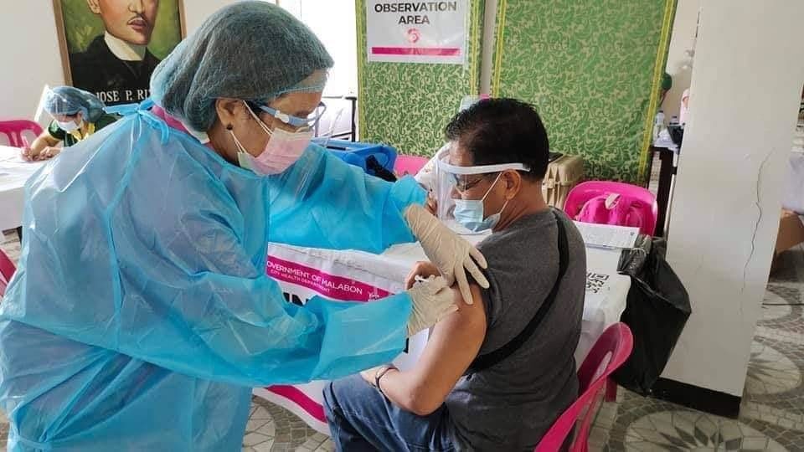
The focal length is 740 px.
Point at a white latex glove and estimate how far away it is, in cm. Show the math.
Location: (447, 250)
Edge pixels: (409, 207), (483, 288)
Size in the image = √((483 - 409)² + (288 - 207)²) = 110 px
Real size ≈ 24.2 cm
Depth = focal length × real size / size in the image = 740 × 24.2 / 110 = 162.8 cm
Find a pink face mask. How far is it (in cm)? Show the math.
Location: (274, 150)
Edge pixels: (237, 159), (311, 138)
Size in the image = √((311 - 237)² + (159 - 138)²) = 77 px
Real size ≈ 15.5 cm
Depth = focal length × real size / size in the image = 740 × 15.5 / 77 = 149.0 cm
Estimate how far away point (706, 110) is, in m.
2.369
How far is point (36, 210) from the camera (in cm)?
130.5
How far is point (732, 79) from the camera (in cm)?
230.7
